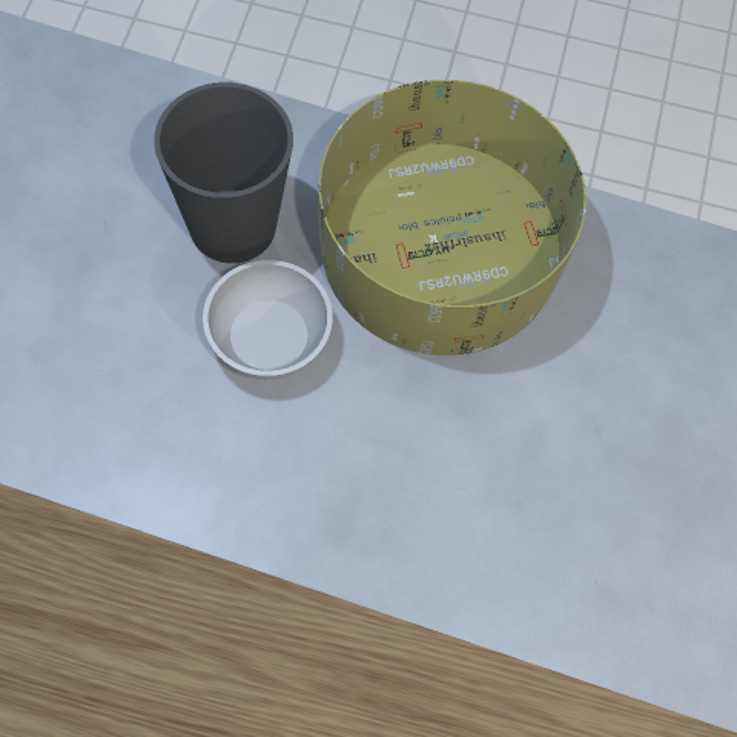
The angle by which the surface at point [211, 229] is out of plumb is 7 deg.
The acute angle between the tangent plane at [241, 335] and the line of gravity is 90 deg.
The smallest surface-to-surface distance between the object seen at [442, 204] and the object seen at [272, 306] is 9 mm.
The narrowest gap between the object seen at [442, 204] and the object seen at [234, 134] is 18 mm.
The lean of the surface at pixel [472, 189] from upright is 90 deg.
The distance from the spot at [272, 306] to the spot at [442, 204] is 123 mm.
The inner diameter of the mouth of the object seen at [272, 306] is 67 mm.
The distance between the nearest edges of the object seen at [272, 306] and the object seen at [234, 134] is 12 mm.
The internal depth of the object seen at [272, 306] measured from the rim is 23 mm.
